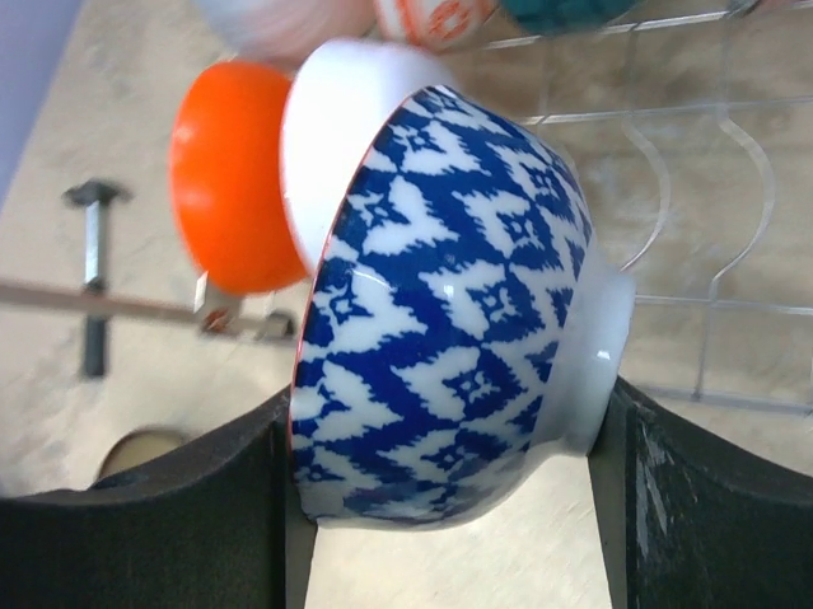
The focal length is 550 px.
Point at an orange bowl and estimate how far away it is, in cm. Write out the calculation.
Location: (234, 228)
Edge pixels: (223, 62), (244, 295)
Span in pixels = √((244 − 223)² + (295 − 62)²) = 234 px
True span ≈ 10.8 cm
Distance from the camera = focal length × true span ÷ span in pixels = 550 × 10.8 ÷ 234 = 25.4 cm
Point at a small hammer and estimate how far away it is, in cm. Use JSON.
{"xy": [92, 195], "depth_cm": 45.3}
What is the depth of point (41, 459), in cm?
47.4
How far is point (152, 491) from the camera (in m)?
0.063
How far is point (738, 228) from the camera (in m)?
0.259
